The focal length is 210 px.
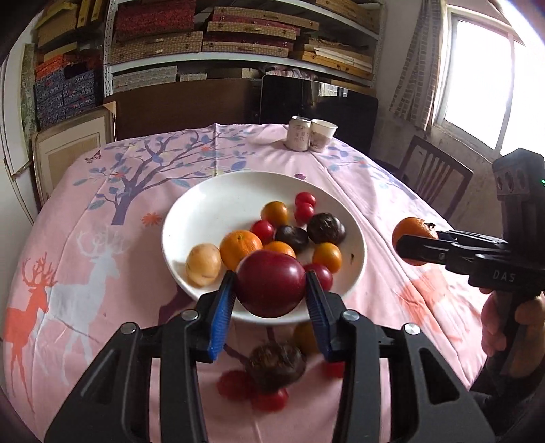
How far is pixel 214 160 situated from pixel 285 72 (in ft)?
3.597

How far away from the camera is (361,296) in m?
0.232

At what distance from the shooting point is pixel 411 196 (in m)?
0.431

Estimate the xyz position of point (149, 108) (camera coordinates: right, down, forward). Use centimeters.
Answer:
(-67.5, -65.0, 90.6)

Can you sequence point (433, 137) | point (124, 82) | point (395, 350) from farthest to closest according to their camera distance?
point (433, 137) → point (124, 82) → point (395, 350)

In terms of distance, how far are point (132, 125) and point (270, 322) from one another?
4.099 ft

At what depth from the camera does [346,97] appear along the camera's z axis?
1.216 m

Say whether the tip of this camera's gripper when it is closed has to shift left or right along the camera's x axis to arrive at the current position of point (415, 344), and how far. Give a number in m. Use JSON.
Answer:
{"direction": "right", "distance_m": 0.054}

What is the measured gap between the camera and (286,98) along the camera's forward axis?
1.100 metres

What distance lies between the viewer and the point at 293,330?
0.194 metres

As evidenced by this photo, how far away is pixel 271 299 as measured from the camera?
0.100 meters

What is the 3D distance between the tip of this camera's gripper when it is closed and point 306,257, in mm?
134

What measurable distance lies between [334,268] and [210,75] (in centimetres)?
134.0

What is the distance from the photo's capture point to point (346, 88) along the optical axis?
122.1 cm

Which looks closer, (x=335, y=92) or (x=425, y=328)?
(x=425, y=328)

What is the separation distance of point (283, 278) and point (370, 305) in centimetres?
18.0

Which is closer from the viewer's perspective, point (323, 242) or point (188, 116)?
point (323, 242)

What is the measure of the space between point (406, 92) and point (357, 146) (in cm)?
61.8

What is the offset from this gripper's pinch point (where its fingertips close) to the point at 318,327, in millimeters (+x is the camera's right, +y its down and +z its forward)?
(22, 11, -48)

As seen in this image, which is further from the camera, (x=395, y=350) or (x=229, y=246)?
(x=229, y=246)

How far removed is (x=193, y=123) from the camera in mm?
1061

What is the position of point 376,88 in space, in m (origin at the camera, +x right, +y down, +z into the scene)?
(0.895, -1.134, 1.308)

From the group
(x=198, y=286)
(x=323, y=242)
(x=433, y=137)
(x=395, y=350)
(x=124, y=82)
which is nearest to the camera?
(x=395, y=350)

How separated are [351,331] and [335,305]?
1.7 cm

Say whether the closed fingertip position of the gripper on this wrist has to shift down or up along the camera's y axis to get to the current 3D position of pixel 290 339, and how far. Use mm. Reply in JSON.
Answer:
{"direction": "down", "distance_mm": 80}

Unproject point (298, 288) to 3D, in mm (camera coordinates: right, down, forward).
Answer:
(15, 34, 106)

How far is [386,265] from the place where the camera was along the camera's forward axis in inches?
10.64
